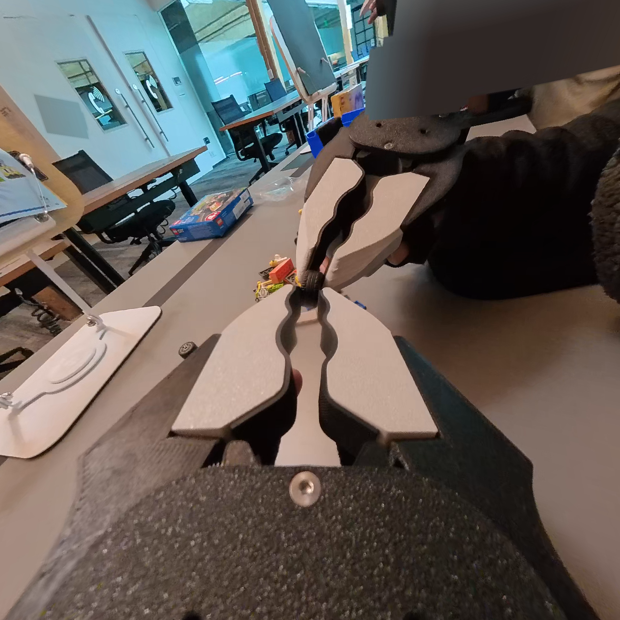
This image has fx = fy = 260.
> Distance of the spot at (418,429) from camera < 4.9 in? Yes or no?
Yes.
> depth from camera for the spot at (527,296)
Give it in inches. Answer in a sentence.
From where the picture was taken, the spot at (527,296) is about 9.3 in away.
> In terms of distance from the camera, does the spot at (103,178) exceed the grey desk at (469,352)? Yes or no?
Yes.
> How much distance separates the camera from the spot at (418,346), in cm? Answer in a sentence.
The distance between the lens and the spot at (418,346) is 23.2 cm.
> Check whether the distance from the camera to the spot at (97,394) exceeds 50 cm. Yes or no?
No.
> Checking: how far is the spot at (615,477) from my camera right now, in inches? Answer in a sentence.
The spot at (615,477) appears at a camera distance of 5.5 in.
